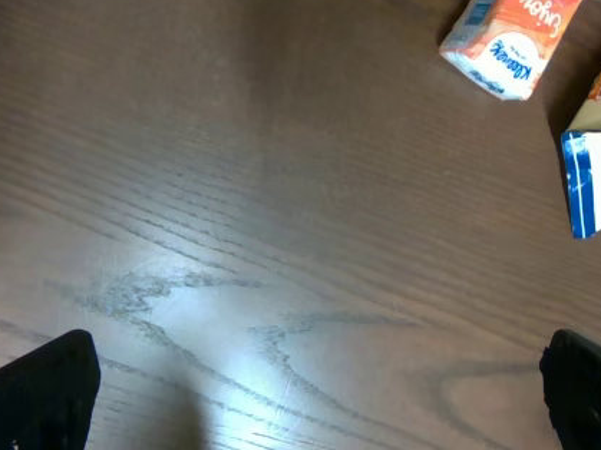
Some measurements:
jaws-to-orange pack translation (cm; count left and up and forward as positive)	(-10, +3, +19)
